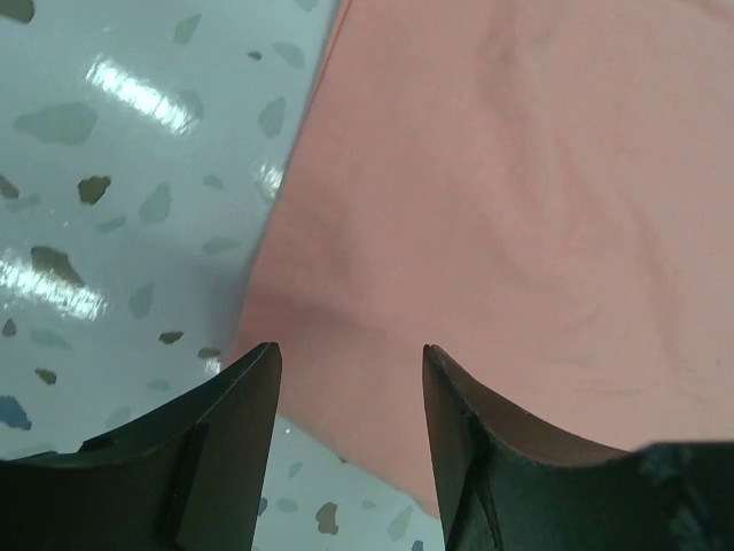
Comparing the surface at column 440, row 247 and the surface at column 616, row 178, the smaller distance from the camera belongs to the surface at column 440, row 247.
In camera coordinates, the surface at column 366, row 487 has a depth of 0.228 metres.
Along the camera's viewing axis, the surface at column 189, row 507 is 0.072 metres out.
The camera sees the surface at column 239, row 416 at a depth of 0.099 metres.
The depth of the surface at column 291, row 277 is 0.194 metres.
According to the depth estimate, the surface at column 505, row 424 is 0.081 metres from the camera.
